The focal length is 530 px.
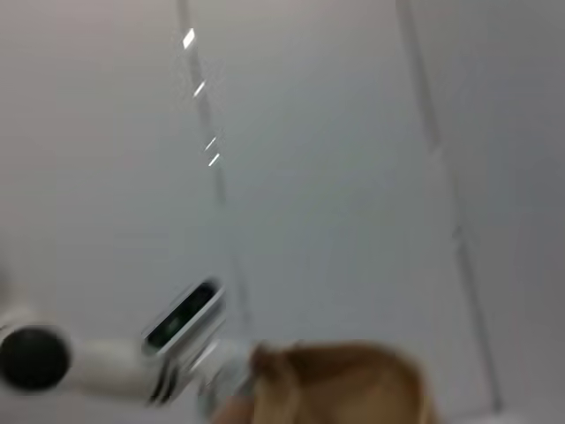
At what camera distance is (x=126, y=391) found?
0.509 m

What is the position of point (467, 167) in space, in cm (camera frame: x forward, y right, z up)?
(87.9, 29.2, 7.5)

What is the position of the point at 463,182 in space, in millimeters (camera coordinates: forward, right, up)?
(892, 291, 51)

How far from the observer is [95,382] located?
0.504 m

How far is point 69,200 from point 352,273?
473 millimetres

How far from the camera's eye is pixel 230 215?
88.3 cm

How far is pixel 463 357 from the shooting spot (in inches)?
36.65

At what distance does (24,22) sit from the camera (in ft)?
2.800

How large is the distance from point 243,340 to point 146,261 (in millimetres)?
202

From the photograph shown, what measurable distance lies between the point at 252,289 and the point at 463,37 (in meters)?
0.518

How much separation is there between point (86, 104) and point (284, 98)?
0.322 m

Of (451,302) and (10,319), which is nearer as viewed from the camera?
(10,319)

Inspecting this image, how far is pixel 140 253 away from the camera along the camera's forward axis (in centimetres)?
85.2

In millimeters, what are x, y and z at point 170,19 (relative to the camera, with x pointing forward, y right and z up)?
(901, -197, 323)

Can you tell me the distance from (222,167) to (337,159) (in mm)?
199

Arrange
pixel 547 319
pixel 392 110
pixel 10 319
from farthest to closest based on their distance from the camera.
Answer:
pixel 392 110 > pixel 547 319 > pixel 10 319

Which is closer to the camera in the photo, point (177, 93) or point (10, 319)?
point (10, 319)

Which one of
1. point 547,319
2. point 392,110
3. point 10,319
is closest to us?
point 10,319

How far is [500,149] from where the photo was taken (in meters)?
0.802

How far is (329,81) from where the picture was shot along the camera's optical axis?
0.941 m

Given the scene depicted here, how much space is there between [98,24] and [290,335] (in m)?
0.596

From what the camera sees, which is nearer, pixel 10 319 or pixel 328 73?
pixel 10 319

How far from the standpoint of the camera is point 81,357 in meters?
0.497
